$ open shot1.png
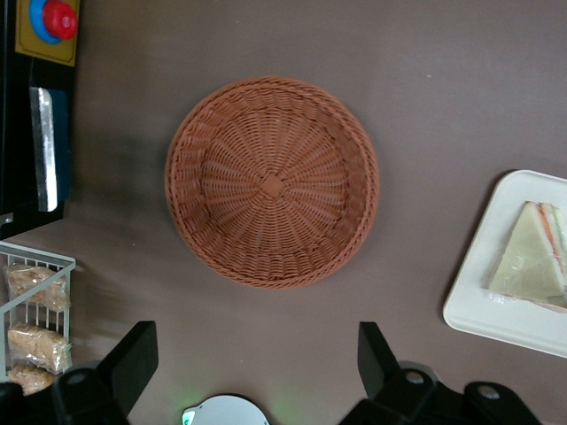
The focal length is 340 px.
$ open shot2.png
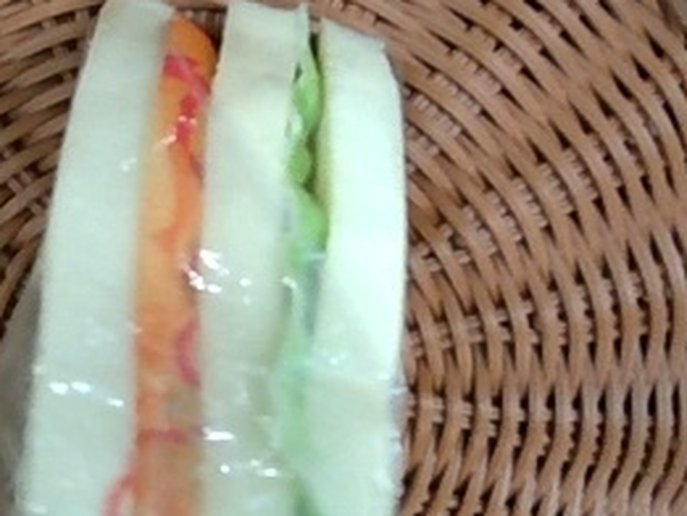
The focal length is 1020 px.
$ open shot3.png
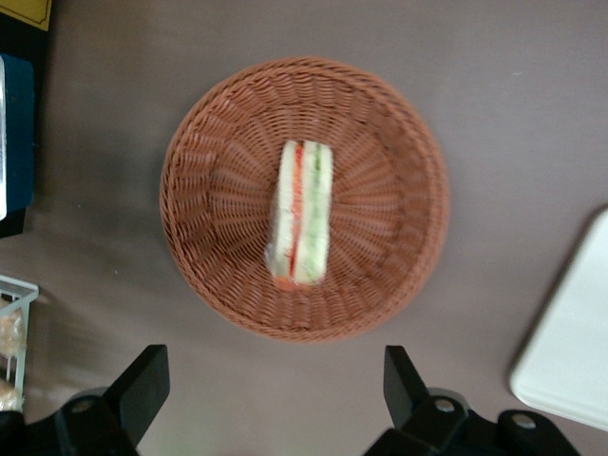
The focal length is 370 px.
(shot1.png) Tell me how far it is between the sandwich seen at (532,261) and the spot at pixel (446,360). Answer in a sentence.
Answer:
They're about 8.3 inches apart.
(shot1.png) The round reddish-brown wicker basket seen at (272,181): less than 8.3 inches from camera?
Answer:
No.
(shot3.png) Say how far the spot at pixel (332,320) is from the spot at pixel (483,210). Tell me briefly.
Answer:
8.2 inches or so.
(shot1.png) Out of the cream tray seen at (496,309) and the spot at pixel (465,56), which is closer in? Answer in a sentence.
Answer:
That would be the spot at pixel (465,56).
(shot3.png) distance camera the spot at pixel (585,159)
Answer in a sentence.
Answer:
I'd say 15.2 inches.
